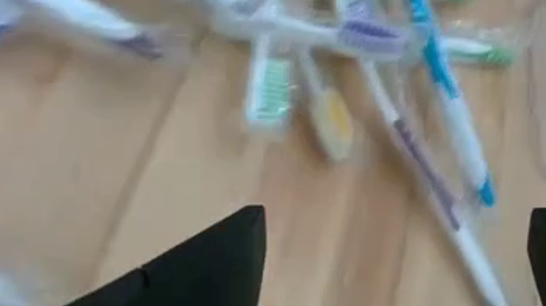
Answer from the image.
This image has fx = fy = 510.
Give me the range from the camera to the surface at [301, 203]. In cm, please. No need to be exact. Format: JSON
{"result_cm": 23}
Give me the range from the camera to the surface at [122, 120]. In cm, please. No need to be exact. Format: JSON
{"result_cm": 21}
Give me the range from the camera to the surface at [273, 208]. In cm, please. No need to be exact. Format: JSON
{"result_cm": 22}
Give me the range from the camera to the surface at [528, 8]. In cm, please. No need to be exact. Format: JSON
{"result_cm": 33}
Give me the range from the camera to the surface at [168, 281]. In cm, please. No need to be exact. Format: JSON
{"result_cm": 7}
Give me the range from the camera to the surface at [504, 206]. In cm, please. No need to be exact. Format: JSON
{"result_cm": 27}
